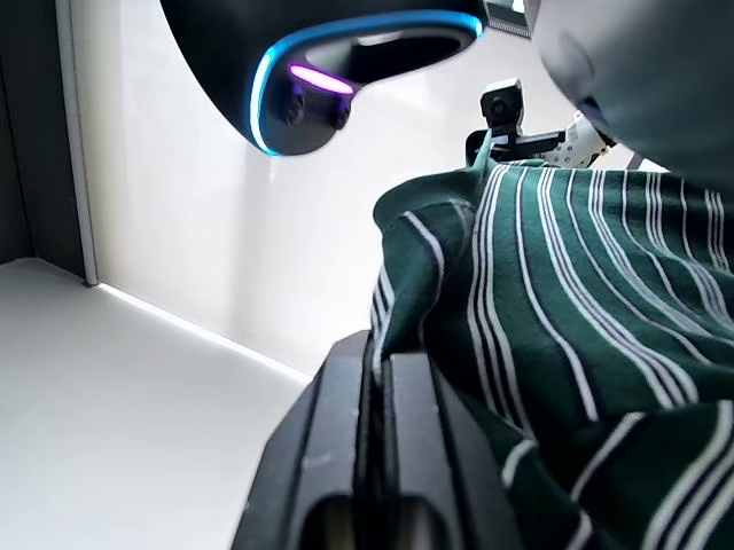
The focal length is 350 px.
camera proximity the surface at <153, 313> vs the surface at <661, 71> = The surface at <661, 71>
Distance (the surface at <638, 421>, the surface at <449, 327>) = 4 centimeters
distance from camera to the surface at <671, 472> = 6 centimeters
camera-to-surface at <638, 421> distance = 7 centimeters
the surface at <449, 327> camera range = 9 centimeters
